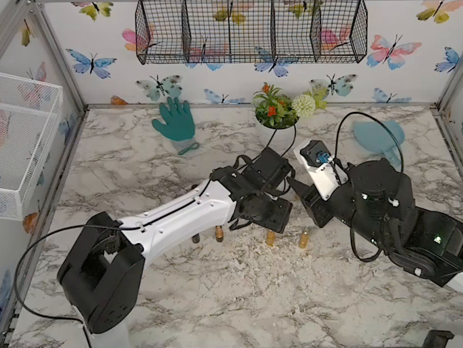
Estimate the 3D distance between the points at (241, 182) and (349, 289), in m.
0.439
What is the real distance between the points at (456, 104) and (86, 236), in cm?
117.1
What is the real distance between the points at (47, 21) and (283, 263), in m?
0.882
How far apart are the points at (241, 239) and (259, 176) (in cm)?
32.9
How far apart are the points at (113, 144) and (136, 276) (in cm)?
75.8
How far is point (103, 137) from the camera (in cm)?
115.9
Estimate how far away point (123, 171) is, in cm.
107.2
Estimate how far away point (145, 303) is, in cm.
85.1
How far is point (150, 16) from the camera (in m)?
0.985
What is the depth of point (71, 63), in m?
1.140
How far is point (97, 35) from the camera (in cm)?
106.4
